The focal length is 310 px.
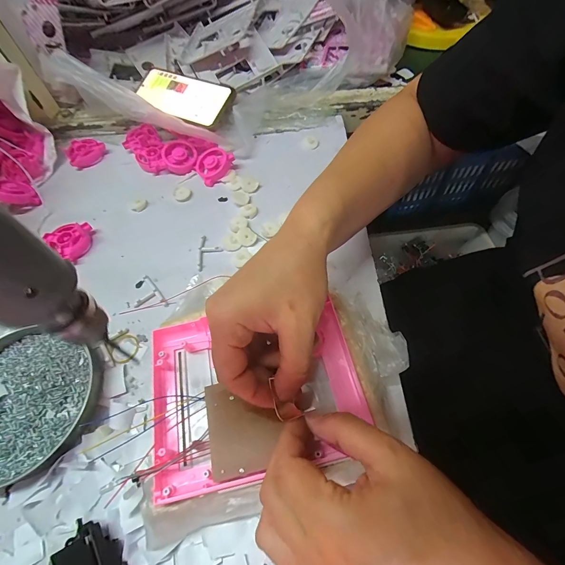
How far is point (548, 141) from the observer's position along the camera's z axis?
0.204m

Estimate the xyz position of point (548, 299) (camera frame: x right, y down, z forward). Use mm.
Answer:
(169, 11, 197)

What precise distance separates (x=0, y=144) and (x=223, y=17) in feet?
1.400

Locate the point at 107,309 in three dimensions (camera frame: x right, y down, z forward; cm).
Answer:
(-19.0, 2.9, 33.6)

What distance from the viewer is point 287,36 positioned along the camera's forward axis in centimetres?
51.1

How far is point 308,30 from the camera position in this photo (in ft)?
1.687

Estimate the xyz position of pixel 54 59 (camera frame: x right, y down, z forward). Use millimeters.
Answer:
(-301, -294, 409)

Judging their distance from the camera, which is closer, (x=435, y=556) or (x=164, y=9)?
(x=435, y=556)

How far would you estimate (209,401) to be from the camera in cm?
24.5

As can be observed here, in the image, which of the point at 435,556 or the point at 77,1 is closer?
the point at 435,556

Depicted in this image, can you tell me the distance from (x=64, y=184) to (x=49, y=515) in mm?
402

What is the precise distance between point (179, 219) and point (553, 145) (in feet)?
1.203

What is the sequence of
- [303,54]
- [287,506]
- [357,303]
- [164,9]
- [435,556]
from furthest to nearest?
[164,9] > [303,54] > [357,303] > [287,506] > [435,556]

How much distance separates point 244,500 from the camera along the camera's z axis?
0.218 m

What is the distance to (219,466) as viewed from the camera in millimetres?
222

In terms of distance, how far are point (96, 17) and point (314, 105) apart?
43.0cm

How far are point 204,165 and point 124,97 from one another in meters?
0.123

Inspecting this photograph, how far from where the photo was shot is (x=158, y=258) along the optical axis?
1.210 ft

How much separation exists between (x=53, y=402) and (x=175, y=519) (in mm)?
164

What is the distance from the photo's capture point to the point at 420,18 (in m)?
0.557

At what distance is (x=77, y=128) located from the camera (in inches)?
19.75

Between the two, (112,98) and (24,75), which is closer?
(112,98)

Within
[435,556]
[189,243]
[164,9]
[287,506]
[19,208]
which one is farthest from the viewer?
[164,9]
